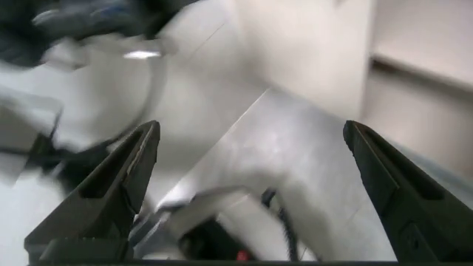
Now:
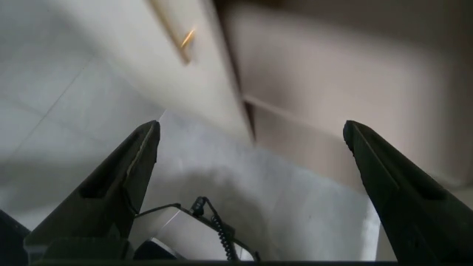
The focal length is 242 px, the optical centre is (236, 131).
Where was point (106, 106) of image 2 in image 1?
[224, 70]
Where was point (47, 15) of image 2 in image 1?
out of view
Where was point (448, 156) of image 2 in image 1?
out of view
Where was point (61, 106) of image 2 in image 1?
[195, 60]
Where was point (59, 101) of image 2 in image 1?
[195, 55]
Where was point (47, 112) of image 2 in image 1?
[185, 62]
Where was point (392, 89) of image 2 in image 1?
out of view
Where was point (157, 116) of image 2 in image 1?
[258, 92]
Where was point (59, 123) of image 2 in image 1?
[189, 74]
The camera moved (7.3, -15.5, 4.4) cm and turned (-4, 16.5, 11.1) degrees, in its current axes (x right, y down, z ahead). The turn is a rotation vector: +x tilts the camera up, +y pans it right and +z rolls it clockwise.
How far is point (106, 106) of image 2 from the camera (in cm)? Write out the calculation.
Same point in image 1: (224, 70)
Lens distortion: small
Without the rotation = (224, 70) rotated by (4, -16.5, -11.1) degrees = (136, 58)
Shift in y = 58 − 106 = -48 px
Pixels from centre = 58 − 131 = -73 px
Depth = (focal length × move down − pixels from centre × move ahead) / shift = (242 × (-15.5) − (-73) × 4.4) / (-48) = (-3751 − (-321.2)) / (-48) = -3429.8 / (-48) = 71.5 cm
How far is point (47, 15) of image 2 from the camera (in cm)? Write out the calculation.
Same point in image 1: out of view, so can't triangulate
Estimated depth ≈ 50.6 cm
